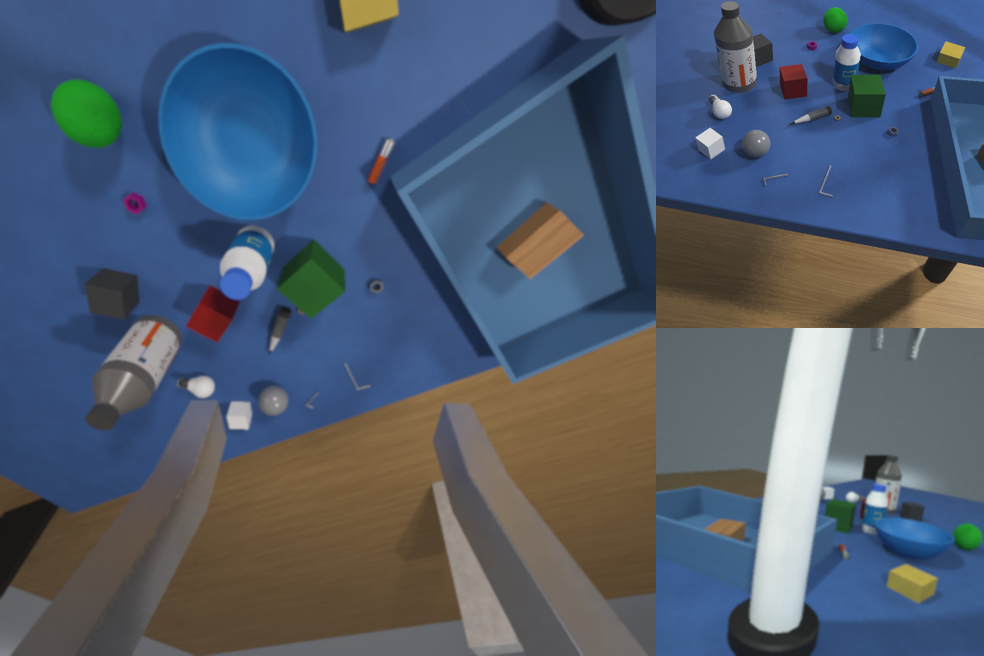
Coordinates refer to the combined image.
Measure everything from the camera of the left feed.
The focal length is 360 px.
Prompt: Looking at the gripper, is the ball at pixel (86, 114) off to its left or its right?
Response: left

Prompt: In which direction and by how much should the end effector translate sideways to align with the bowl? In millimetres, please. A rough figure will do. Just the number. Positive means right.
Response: -94

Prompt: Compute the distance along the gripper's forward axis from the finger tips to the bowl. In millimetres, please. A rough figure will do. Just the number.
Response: 341

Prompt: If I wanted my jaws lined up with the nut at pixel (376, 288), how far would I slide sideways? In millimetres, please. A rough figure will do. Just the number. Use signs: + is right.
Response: 63

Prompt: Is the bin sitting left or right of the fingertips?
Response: right

